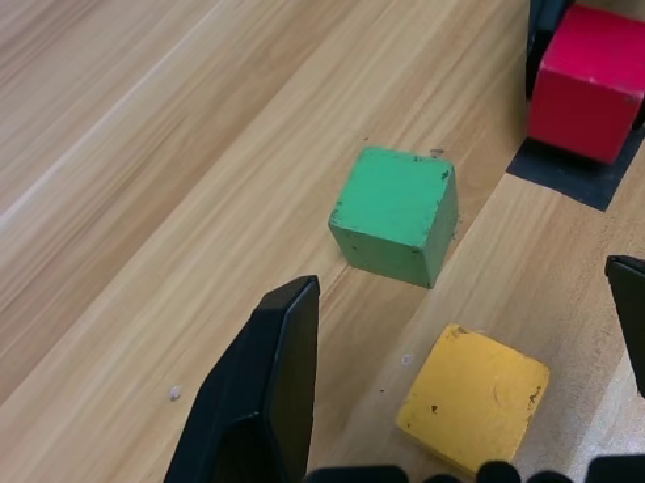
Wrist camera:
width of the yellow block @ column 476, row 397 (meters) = 0.039
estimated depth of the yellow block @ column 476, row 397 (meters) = 0.168
